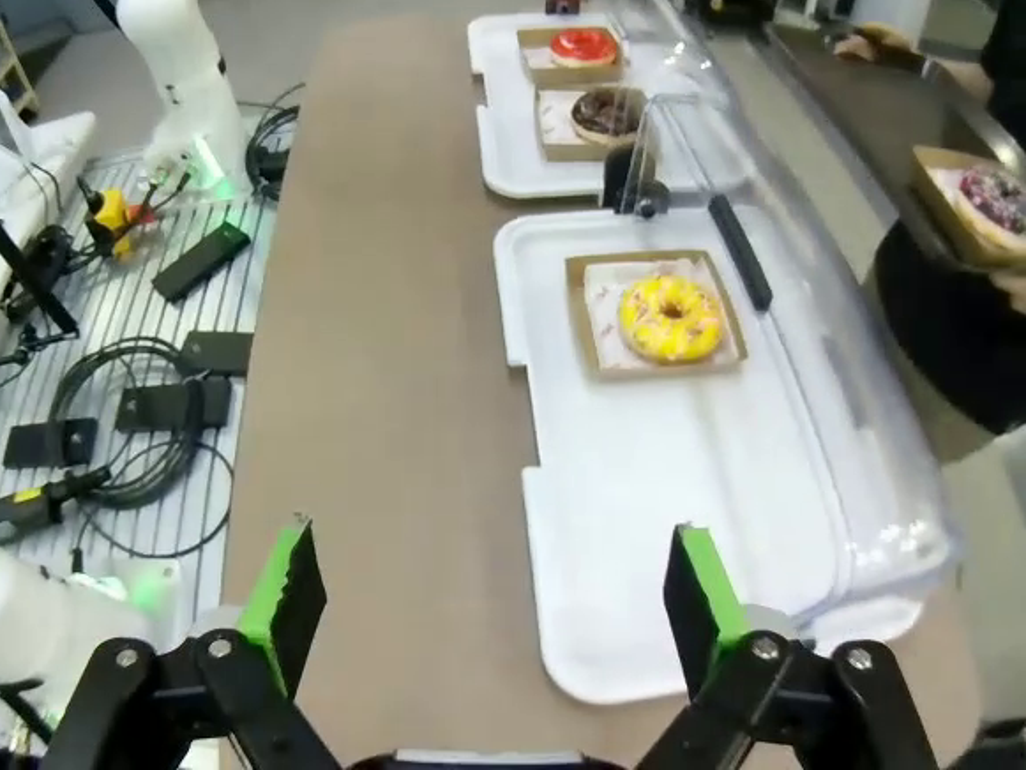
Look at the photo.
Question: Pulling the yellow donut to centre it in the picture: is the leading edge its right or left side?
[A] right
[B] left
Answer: [B]

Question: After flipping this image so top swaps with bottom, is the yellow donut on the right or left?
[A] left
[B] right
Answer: [B]

